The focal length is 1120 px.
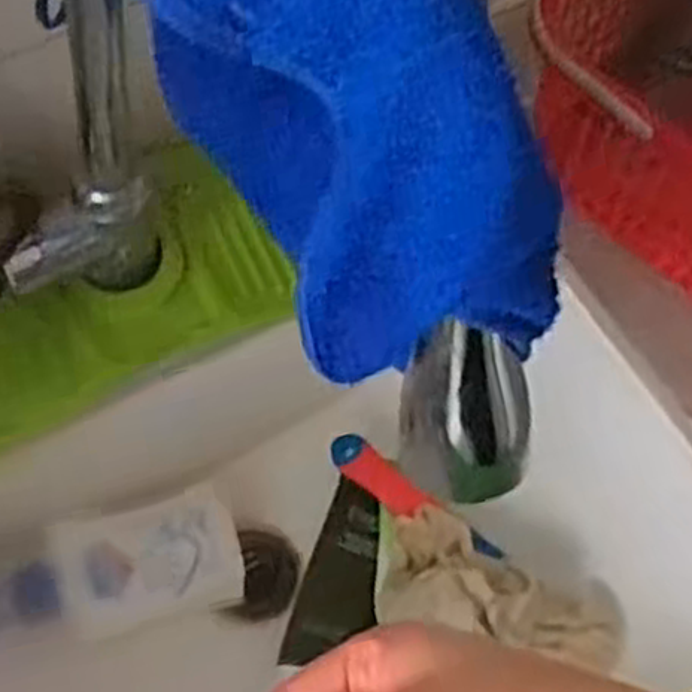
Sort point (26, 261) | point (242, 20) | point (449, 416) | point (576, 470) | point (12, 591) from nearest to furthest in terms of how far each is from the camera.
1. point (242, 20)
2. point (449, 416)
3. point (26, 261)
4. point (12, 591)
5. point (576, 470)

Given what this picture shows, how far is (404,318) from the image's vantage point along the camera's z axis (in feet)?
1.256

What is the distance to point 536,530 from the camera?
0.685m

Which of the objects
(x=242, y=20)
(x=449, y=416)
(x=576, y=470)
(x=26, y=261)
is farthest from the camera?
(x=576, y=470)

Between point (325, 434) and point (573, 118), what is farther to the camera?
point (325, 434)

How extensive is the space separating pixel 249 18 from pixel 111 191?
0.209 meters

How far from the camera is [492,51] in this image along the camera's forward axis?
1.088 feet

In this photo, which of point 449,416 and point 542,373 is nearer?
point 449,416

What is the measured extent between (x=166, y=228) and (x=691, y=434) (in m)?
0.301

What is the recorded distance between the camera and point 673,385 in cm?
66.3

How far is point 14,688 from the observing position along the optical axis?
1.851 ft

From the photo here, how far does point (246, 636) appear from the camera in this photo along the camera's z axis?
0.665 meters

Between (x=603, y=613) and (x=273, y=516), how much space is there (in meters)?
0.207

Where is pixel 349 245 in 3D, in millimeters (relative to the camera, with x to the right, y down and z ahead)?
(0, -33, 378)

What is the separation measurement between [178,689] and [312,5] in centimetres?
41.9

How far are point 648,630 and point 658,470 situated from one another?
9.4cm

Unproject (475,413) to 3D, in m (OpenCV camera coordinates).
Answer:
(0.047, 0.026, 0.419)

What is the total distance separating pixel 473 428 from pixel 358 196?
0.106 meters

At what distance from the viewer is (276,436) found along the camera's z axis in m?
0.718

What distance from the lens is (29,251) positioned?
0.535 metres

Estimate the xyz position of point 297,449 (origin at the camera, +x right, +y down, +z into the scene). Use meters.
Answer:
(-0.032, 0.066, 0.713)

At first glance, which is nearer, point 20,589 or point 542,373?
point 20,589

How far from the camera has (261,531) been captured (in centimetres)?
70.5
